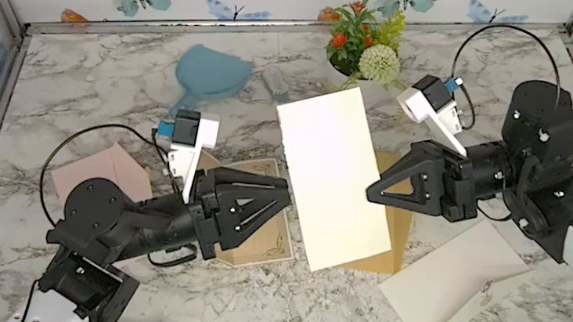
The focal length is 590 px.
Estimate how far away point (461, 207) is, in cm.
61.0
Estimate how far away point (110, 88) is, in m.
1.14
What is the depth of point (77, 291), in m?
0.59
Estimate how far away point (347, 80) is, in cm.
97.8
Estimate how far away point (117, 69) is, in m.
1.18
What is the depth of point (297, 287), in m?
0.89
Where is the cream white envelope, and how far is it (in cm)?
(426, 294), 88.2 cm
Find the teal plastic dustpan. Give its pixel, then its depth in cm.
(203, 70), 116.6 cm
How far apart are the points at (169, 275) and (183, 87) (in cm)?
36.8
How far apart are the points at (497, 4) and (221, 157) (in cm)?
67.0
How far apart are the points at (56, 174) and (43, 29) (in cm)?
38.9
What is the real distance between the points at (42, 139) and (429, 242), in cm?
69.3
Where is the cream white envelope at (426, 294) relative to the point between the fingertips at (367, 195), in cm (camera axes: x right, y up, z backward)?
12.8, -19.3, -23.8
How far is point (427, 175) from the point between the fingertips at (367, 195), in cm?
6.8
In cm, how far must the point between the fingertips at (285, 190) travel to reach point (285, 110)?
8.7
